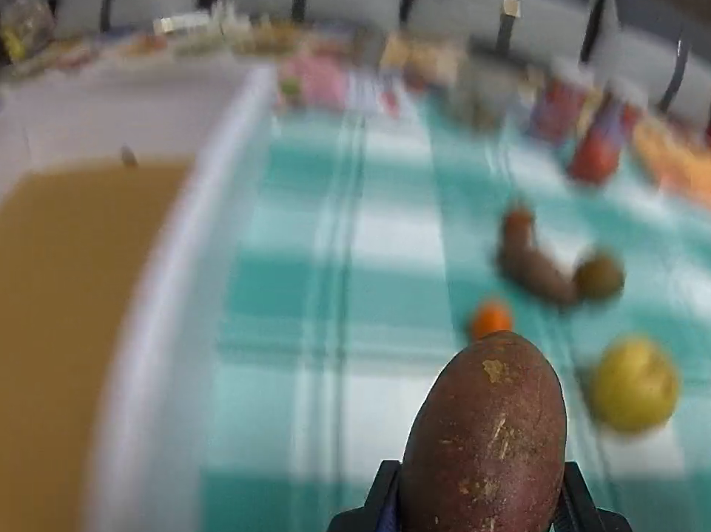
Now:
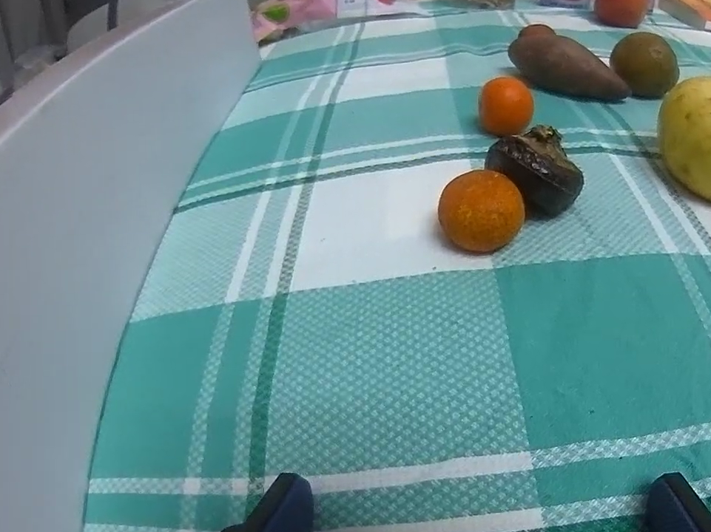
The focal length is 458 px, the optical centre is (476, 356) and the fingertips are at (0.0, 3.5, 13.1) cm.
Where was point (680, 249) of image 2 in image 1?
[586, 472]
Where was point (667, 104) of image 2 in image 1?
[606, 363]
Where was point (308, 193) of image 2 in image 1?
[341, 374]
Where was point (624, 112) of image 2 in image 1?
[572, 327]
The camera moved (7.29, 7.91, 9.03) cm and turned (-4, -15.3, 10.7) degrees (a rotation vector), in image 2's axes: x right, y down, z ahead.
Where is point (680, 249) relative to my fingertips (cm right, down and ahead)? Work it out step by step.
In image 1: (586, 472)
Lens distortion: too large to triangulate
Depth by eye ≈ 16.7 cm
Right of the camera ≈ 8.2 cm
Down from the camera ≈ -4.3 cm
From the fingertips = (right, down, depth) - fingertips = (8.2, -4.3, 16.7) - (0.0, 3.5, 13.1) = (8.2, -7.8, 3.6) cm
If I closed now, would that point be between the fingertips? no
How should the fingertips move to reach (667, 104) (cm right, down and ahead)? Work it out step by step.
In image 1: (606, 363)
Lens distortion: too large to triangulate
Depth by eye ≈ 17.8 cm
Right of the camera ≈ 9.0 cm
Down from the camera ≈ -11.9 cm
From the fingertips = (right, down, depth) - fingertips = (9.0, -11.9, 17.8) - (0.0, 3.5, 13.1) = (9.0, -15.4, 4.7) cm
If I closed now, would that point be between the fingertips? no
